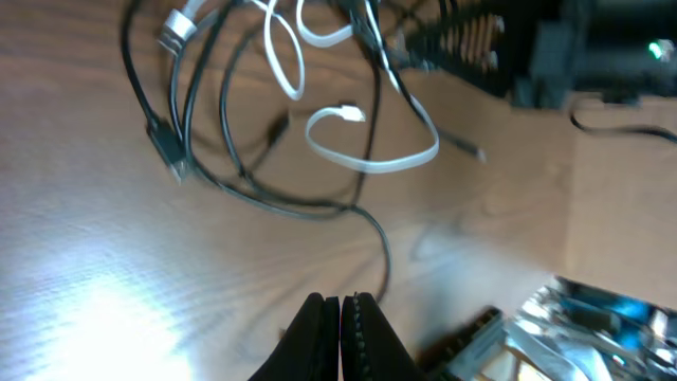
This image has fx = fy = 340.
farther from viewpoint pixel 556,257 vs pixel 124,78 = pixel 556,257
farther from viewpoint pixel 472,341 vs pixel 234,361 = pixel 472,341
farther from viewpoint pixel 347,94 vs pixel 289,36 = pixel 347,94
pixel 84,57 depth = 204 millimeters
